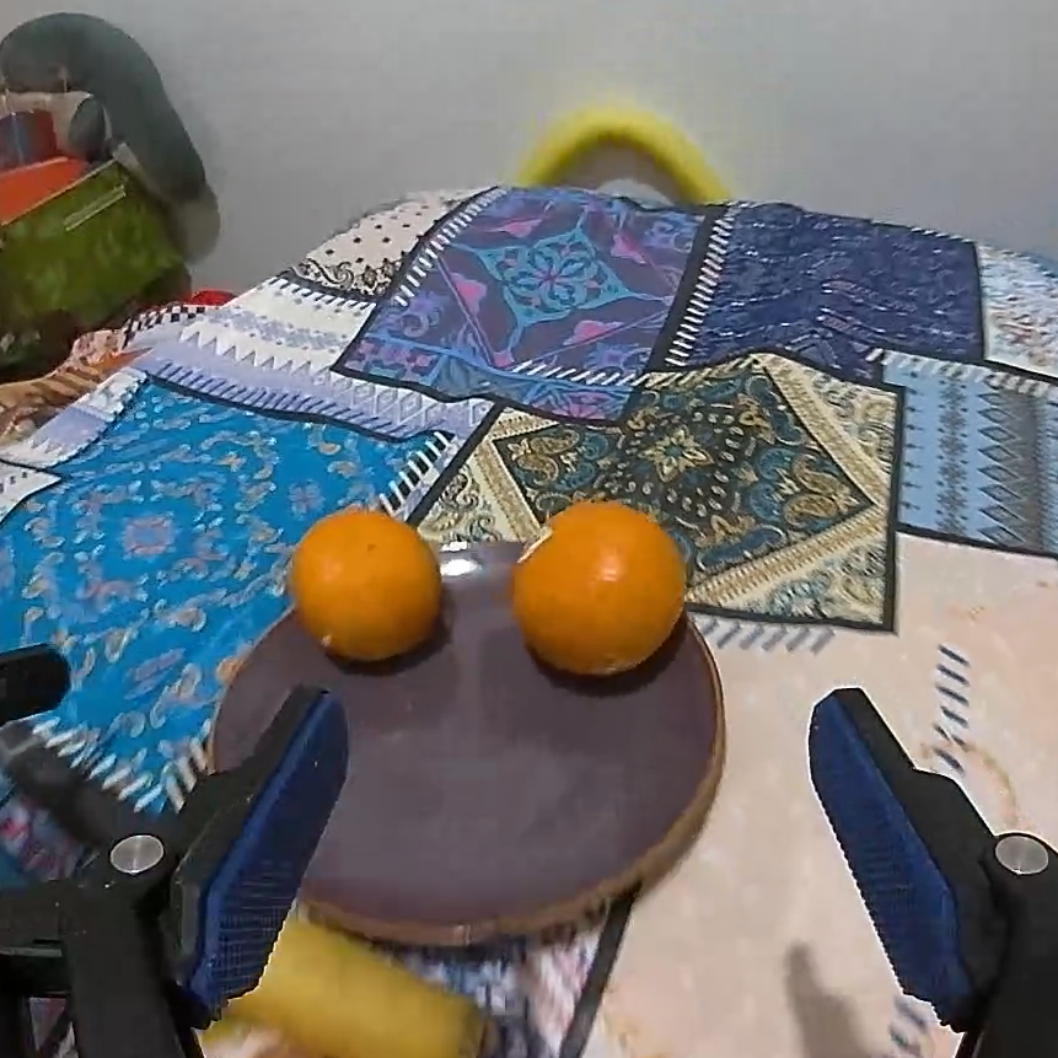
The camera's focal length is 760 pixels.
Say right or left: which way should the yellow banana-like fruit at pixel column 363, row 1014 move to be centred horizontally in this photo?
Right
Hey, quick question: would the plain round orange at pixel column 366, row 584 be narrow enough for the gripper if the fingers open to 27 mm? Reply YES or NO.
NO
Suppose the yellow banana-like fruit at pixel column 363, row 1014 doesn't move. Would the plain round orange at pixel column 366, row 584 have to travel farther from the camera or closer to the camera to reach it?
Closer
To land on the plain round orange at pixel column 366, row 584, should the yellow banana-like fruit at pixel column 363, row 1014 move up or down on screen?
Up
